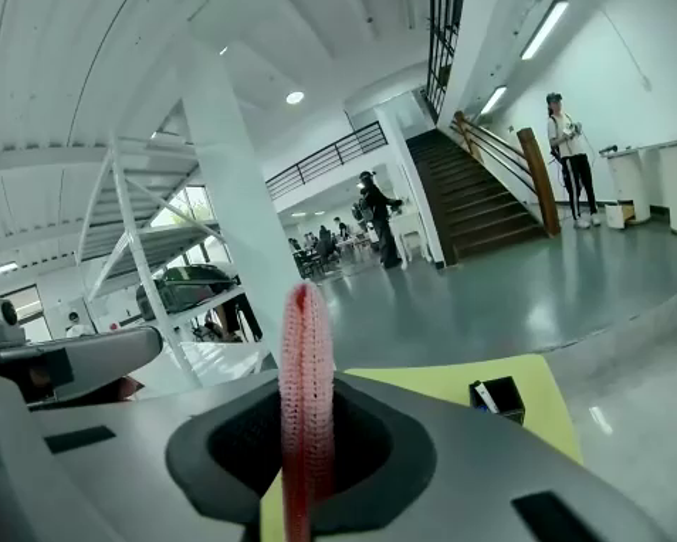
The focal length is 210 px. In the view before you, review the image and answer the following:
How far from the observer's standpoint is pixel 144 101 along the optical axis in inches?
39.73

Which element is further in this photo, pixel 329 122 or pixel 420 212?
pixel 329 122

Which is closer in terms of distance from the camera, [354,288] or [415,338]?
[415,338]

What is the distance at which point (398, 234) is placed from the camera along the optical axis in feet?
10.06

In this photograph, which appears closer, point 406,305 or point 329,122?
point 406,305

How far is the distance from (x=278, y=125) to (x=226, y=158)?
6.88 meters

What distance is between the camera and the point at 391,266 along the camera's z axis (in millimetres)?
3569

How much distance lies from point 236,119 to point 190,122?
0.887 feet

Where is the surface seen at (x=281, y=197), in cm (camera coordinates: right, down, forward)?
(-199.1, -262.9, 726.2)

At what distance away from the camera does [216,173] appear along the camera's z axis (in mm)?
942

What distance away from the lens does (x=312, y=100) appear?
18.170 ft

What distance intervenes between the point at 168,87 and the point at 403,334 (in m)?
2.59

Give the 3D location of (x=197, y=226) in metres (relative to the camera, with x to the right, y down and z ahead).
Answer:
(-0.718, -0.232, 0.952)

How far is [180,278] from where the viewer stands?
940mm

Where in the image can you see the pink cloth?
(305, 378)

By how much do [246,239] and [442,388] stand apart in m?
1.00

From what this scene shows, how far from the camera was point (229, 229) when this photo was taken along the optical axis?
998 millimetres

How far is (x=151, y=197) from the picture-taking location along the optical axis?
73.3 cm
